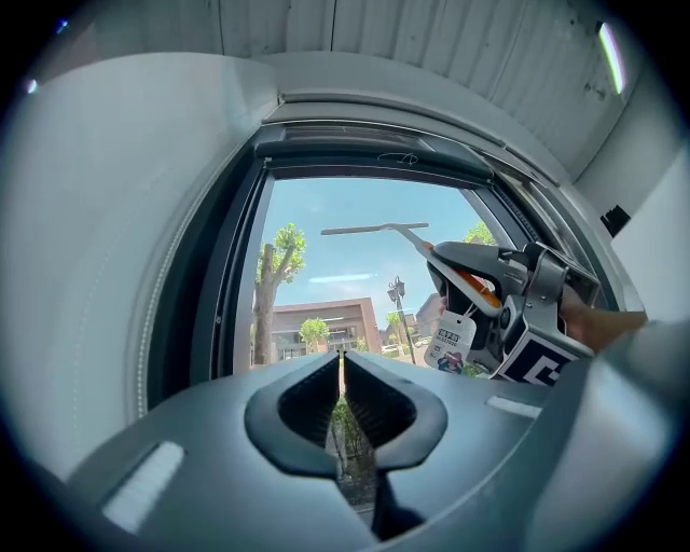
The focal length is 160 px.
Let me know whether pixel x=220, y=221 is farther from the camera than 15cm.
Yes
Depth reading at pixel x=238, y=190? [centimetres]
26.2cm from the camera.
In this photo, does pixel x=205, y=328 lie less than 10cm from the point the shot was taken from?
No
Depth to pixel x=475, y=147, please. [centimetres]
Maybe 47.5cm.
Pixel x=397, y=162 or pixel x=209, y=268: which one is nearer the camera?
Pixel x=209, y=268 is closer to the camera.
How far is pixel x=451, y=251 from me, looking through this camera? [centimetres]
It's about 14.7cm away.
